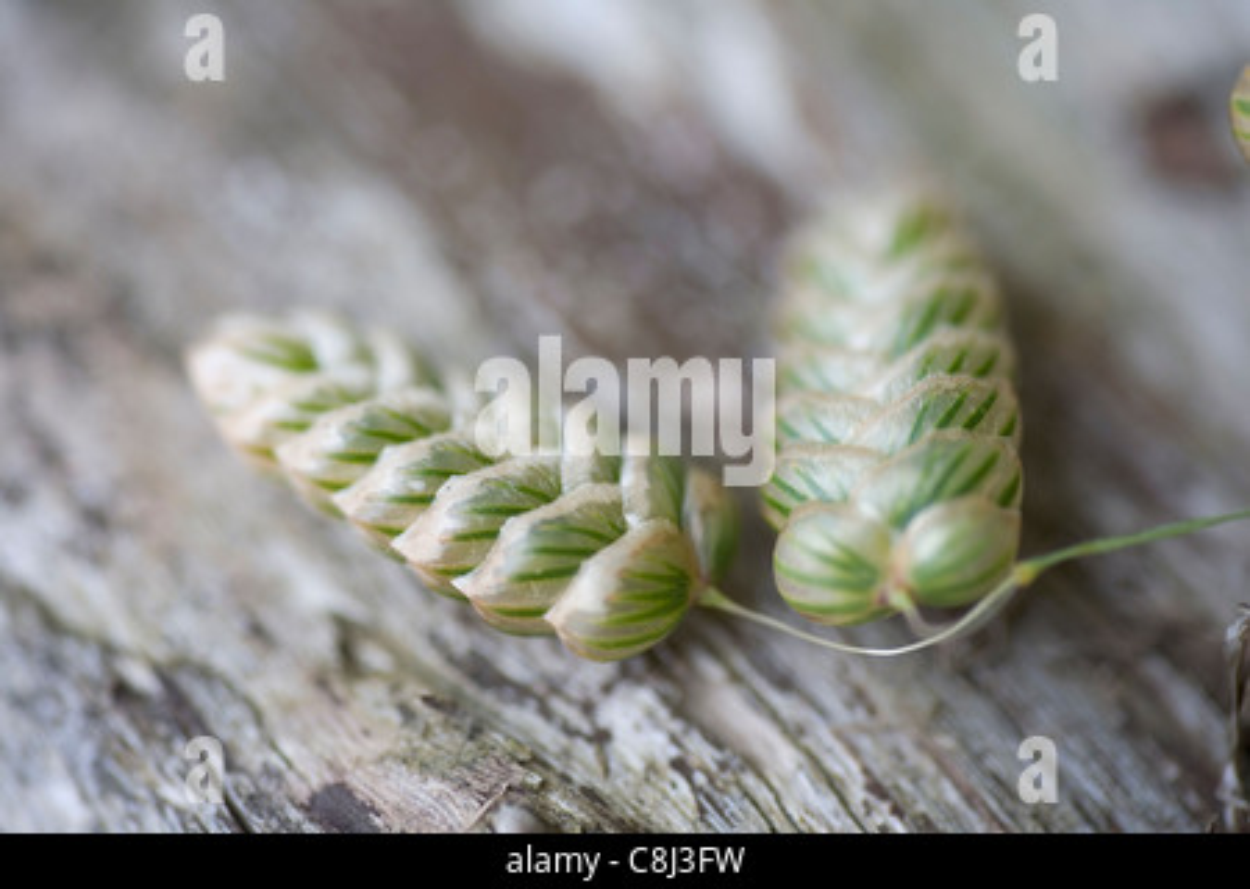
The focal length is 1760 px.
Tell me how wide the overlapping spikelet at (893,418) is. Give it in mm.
Approx. 7 millimeters
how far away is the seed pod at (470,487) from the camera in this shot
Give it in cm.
Approx. 5 centimeters
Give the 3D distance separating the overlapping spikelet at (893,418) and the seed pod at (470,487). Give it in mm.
Approx. 13 millimeters
